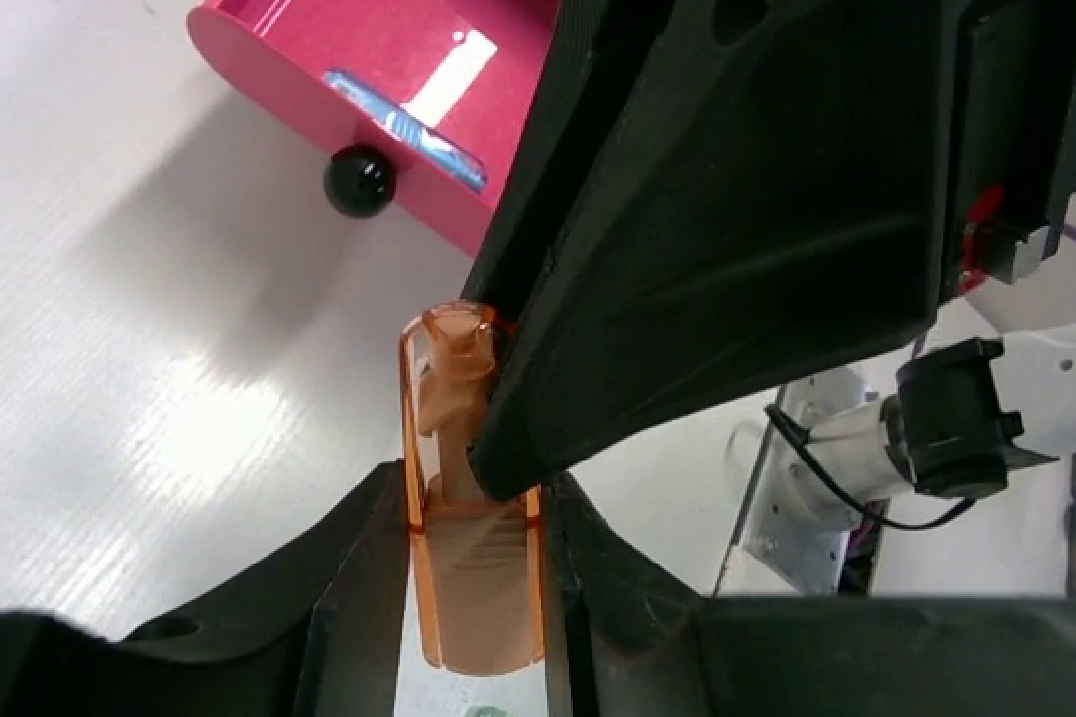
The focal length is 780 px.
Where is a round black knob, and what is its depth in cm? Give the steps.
Pixel: (359, 181)
Edges: (323, 181), (395, 181)
Size in the image = 395 - 323 = 72 px
Actual size: about 2.9 cm
Distance = focal length * actual size / size in the image = 780 * 2.9 / 72 = 31.4 cm
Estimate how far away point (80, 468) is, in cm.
34.4
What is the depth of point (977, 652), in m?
0.033
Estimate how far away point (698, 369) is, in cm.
13.1
